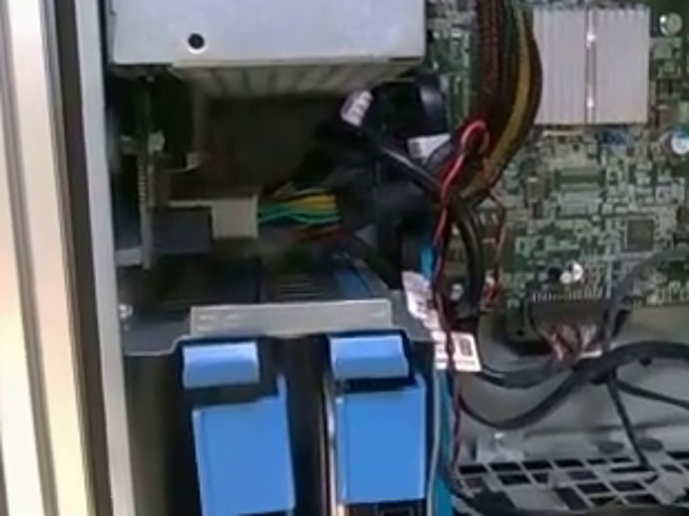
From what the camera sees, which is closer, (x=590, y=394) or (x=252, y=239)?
(x=252, y=239)

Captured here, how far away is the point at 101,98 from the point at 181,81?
5.1 cm

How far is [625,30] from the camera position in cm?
32.2

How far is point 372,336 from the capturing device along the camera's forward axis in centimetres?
19.4

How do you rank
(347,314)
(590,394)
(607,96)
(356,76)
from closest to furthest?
(347,314), (356,76), (607,96), (590,394)

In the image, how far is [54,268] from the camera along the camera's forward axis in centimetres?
34.2

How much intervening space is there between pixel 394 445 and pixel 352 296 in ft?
0.115

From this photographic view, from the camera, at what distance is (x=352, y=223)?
0.893 ft

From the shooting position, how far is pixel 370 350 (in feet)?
0.632

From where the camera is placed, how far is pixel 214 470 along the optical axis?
0.634 feet

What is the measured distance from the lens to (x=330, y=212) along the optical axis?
10.48 inches

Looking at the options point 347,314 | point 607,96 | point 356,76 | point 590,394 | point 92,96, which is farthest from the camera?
point 590,394

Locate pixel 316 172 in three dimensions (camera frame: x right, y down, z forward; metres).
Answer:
(-0.010, -0.030, 0.310)

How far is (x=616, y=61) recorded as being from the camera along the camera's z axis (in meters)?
0.323

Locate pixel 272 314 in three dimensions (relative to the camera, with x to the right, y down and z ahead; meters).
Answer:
(-0.016, 0.012, 0.191)

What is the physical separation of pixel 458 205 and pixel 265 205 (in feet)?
0.186

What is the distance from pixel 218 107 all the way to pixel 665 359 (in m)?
0.204

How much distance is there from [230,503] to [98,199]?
0.241 ft

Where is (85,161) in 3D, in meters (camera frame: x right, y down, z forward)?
(-0.050, -0.019, 0.171)

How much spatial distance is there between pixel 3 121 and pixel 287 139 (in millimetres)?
109

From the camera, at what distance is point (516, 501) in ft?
1.037

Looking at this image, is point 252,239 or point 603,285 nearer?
point 252,239
